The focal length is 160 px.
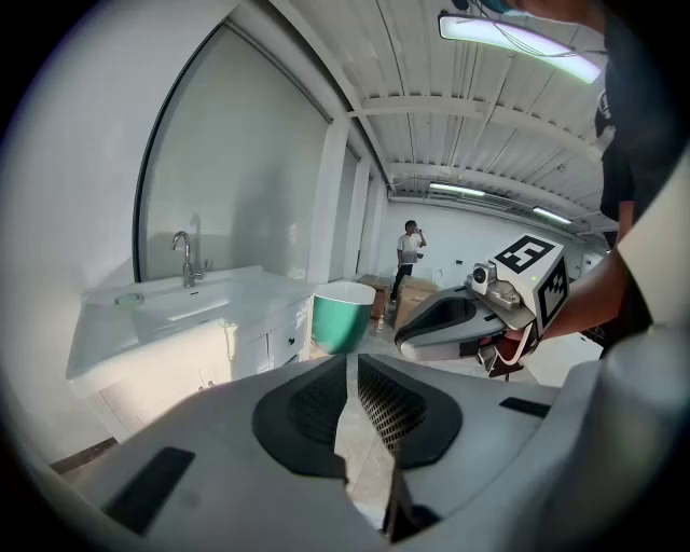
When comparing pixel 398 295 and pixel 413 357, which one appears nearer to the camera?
pixel 413 357

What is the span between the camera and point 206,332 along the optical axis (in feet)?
1.12

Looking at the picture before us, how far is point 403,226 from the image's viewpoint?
4.11 metres

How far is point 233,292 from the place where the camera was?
2.328 ft

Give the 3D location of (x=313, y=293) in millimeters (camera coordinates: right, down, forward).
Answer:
(-184, 98, 866)

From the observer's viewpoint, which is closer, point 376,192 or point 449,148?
point 449,148

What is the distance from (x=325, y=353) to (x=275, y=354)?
33.91 inches

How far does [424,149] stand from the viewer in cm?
218.6

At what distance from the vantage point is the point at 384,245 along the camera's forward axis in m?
4.34

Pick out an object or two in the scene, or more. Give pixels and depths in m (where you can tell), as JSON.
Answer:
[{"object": "cabinet door", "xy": [174, 371]}, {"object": "distant person", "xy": [408, 253], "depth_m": 3.022}, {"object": "faucet", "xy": [188, 274]}]

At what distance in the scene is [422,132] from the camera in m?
1.78

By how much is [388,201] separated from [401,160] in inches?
58.58

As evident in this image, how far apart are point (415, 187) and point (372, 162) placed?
5.734 ft

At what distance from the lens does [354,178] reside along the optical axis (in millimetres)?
2430

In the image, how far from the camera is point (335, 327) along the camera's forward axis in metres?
1.18

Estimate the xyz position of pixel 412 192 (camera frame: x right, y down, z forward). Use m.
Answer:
(1.790, -2.291, 4.017)

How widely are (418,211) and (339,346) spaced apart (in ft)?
13.09

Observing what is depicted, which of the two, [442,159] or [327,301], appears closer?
[327,301]
